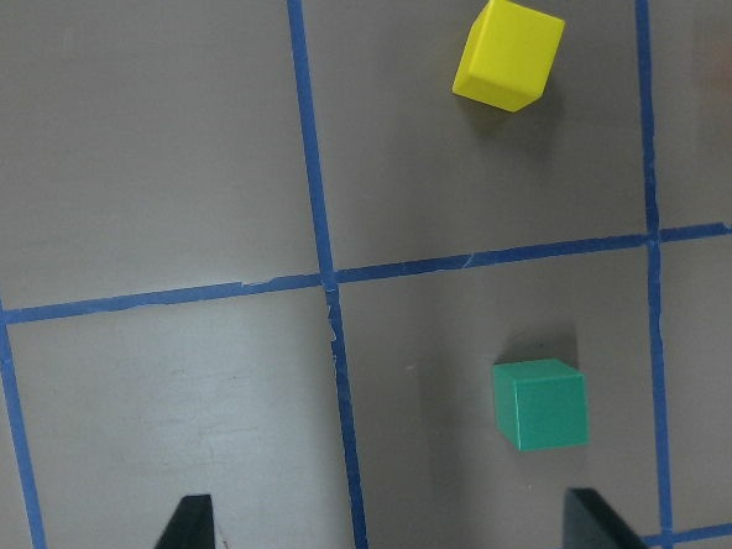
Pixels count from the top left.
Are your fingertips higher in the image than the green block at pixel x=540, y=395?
No.
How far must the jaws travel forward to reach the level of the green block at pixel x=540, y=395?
226mm.
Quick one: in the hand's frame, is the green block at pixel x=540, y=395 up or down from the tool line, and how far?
33mm down.
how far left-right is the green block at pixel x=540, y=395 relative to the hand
122mm to the right.
